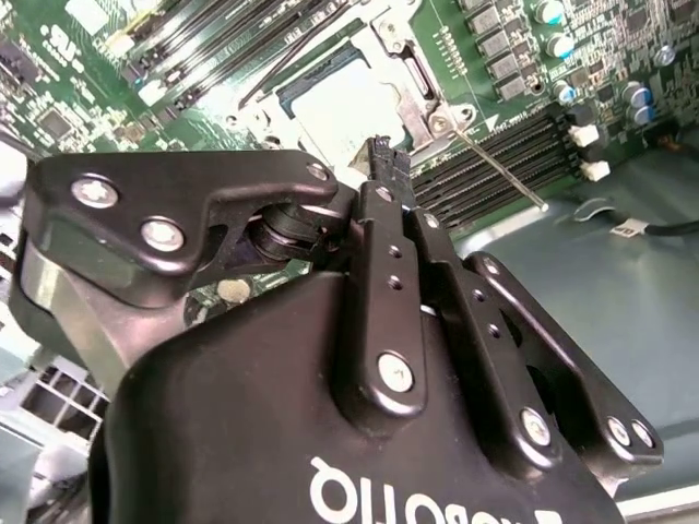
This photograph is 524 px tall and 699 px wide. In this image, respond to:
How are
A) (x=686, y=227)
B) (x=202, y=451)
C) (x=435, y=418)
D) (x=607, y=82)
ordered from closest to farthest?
(x=202, y=451), (x=435, y=418), (x=686, y=227), (x=607, y=82)

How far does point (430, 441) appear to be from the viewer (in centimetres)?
7.0

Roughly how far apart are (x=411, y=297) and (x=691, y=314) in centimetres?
12.4

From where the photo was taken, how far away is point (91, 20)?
0.584ft

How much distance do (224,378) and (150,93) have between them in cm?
15.8

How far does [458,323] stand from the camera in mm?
95

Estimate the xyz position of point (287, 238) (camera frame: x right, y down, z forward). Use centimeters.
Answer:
(-1.6, -0.6, 11.6)

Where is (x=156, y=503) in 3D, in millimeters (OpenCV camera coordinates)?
(-21, 27, 47)

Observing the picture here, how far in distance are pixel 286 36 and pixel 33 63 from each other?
0.374 ft

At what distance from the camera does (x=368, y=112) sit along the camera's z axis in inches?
7.56

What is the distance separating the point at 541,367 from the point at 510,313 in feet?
0.051

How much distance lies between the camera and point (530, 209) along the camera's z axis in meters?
0.228

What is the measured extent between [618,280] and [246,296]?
0.192 meters

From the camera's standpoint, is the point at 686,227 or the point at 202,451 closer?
the point at 202,451

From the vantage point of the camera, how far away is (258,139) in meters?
0.202

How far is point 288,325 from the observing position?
3.00 inches

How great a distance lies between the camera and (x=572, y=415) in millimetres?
96

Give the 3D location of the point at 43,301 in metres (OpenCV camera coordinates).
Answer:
(-0.054, 0.007, 0.077)

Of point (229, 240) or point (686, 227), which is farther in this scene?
point (686, 227)

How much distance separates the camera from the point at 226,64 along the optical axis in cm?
18.6

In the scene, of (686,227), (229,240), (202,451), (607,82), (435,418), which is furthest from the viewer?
(607,82)

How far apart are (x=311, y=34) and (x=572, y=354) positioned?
15.5cm
